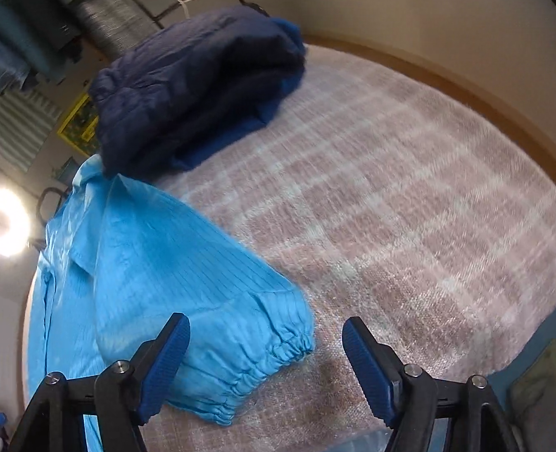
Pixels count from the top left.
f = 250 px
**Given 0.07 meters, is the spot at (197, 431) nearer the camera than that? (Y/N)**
N

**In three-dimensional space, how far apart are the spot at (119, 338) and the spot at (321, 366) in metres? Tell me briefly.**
Just about 0.153 meters.

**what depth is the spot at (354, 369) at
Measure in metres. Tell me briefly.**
0.091 meters, roughly.

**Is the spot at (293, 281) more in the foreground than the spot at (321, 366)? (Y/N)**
N

